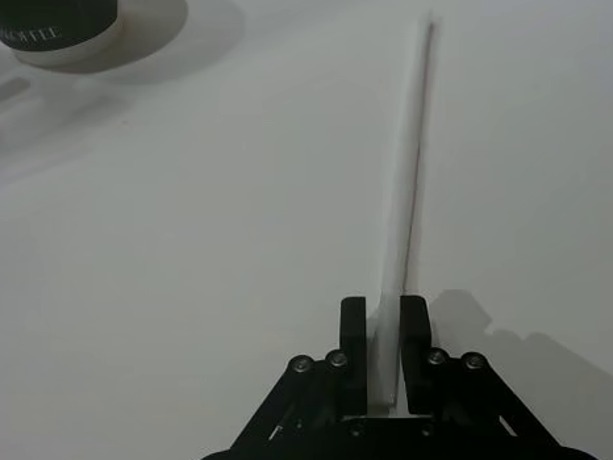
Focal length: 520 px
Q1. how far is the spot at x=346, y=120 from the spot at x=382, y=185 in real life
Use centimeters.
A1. 4.4 centimeters

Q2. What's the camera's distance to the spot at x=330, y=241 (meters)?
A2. 0.204 meters

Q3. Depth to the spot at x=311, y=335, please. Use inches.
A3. 7.1 inches

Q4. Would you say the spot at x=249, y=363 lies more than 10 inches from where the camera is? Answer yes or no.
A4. no

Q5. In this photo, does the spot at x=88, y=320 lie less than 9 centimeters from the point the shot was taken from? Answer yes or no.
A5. no

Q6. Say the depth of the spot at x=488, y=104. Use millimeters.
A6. 244 millimeters

